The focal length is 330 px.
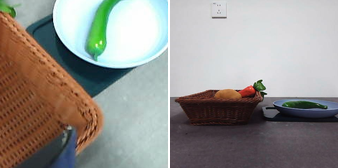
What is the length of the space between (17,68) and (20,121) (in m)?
0.08

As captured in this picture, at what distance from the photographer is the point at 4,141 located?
0.44 metres

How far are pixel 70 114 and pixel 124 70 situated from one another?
11.7 cm

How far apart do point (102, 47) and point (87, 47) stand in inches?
0.98

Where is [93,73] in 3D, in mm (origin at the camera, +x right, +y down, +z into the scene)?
(15, -16, 497)

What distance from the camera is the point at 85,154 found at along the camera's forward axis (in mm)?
438

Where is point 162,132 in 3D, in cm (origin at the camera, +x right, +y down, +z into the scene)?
(11.0, 6.9, 45.1)

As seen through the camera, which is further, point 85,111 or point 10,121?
point 10,121

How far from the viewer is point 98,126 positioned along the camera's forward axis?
1.338ft

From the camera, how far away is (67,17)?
549 mm

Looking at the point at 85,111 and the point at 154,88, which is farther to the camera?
the point at 154,88

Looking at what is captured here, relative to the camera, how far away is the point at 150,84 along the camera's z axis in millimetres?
489

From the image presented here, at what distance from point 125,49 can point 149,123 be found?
131 mm

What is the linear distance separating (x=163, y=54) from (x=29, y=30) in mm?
219

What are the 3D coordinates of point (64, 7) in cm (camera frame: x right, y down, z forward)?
(-3.3, -12.9, 55.3)

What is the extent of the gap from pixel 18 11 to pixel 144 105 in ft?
0.87

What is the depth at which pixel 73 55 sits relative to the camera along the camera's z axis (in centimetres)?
51.3

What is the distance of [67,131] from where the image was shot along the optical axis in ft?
0.43

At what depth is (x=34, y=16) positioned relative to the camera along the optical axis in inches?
21.93

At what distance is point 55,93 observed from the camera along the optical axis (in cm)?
44.8

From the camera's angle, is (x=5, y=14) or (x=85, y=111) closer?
(x=85, y=111)
